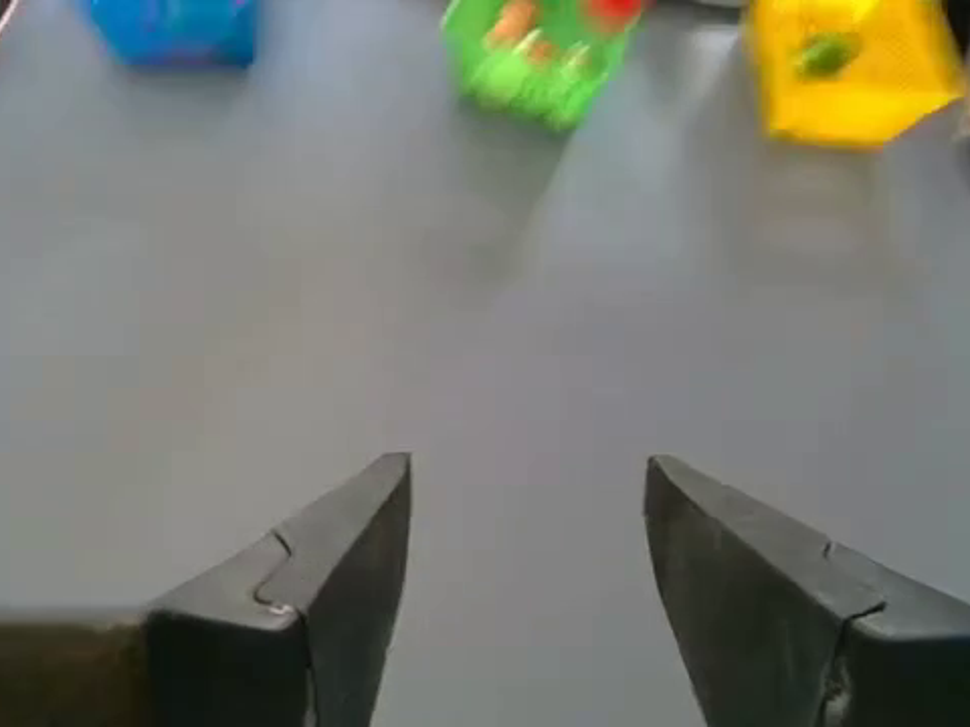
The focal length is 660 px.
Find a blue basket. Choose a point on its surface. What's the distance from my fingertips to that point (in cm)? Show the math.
Where the fingertips would meet: pixel (529, 485), depth ≈ 11.0 cm
Blue basket: pixel (160, 31), depth ≈ 41.9 cm
Forward = object depth - fingertip depth = 41.9 - 11.0 = 30.9 cm
Right of the fingertips ≈ -20.9 cm
Down from the fingertips ≈ -23.9 cm
Straight-line distance = sqrt(forward^2 + right^2 + down^2) = sqrt(30.9^2 + (-20.9)^2 + (-23.9)^2) = 44.3 cm
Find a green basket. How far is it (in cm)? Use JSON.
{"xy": [546, 91], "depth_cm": 42.5}
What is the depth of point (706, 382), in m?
0.378
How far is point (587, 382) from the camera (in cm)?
36.9
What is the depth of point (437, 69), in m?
0.474
